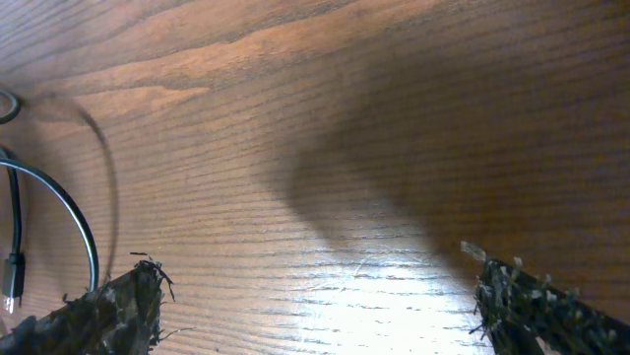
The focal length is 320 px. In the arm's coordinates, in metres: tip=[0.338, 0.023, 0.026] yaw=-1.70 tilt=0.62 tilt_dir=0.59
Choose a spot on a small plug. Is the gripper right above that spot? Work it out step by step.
Small plug: pixel (16, 261)
Going straight down, the gripper lands at: (351, 265)
Offset right in the image ≈ -0.263 m
Offset up in the image ≈ -0.027 m
Image right, in the arm's axes = (cos(yaw), sin(yaw)) = (cos(-1.70), sin(-1.70)) = (-0.129, -0.992)
Image up, in the arm's axes = (-sin(yaw), cos(yaw)) = (0.992, -0.129)
Move = offset right × image right + offset up × image up = -0.263 × (-0.129, -0.992) + (-0.027) × (0.992, -0.129) = (0.007, 0.264) m
Target = tip + move = (0.338, 0.023) + (0.007, 0.264) = (0.345, 0.287) m
Length of the move = √(0.007² + 0.264²) = 0.264 m
Lined up (within 0.02 m)? 0.264 ≥ 0.02, so no
